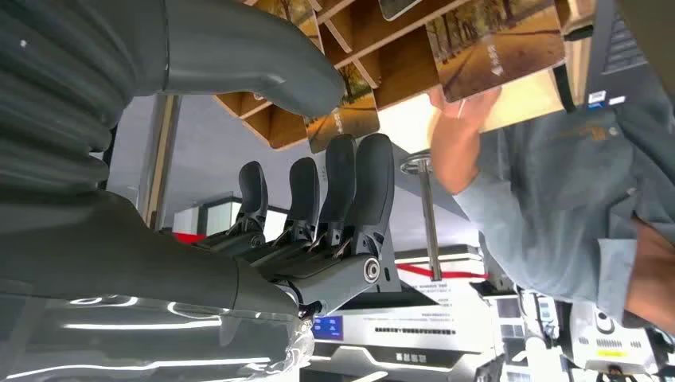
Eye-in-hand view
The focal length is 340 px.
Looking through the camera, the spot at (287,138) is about 244 millimetres away.
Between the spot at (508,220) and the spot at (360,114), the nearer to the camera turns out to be the spot at (360,114).
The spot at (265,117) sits 247 millimetres from the camera.
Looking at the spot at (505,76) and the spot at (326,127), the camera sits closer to the spot at (505,76).
